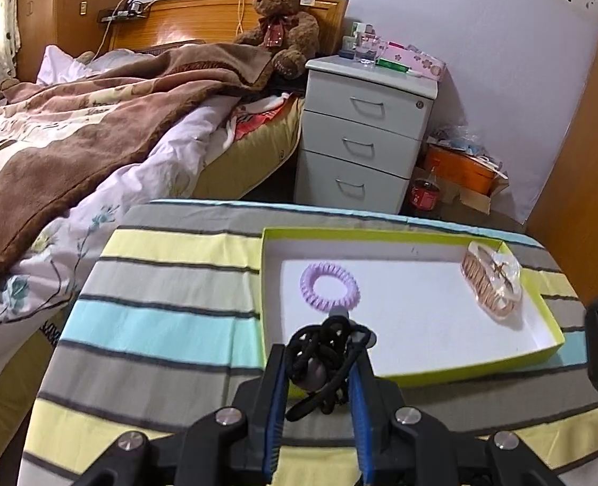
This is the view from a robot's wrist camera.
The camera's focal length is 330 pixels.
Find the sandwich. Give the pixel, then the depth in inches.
No sandwich in view, so I can't say.
Between the shallow yellow-green tray at (480, 371) and the point at (464, 201), what's the distance?
I get 41.7 in.
